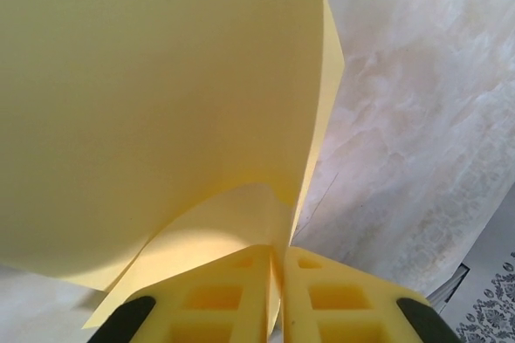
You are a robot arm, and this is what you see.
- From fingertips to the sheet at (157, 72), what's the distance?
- Approximately 5.8 centimetres.
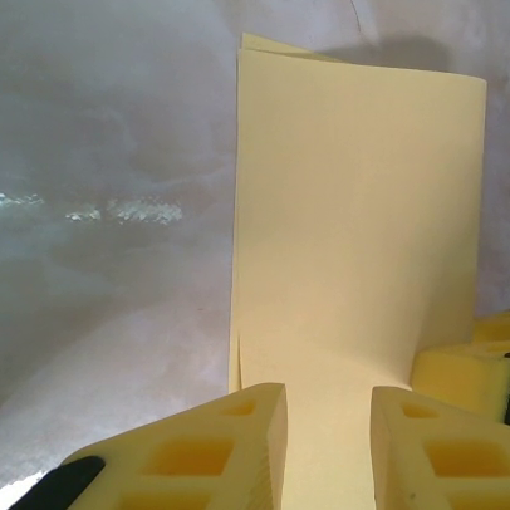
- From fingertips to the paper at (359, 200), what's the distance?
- Approximately 6.9 centimetres.
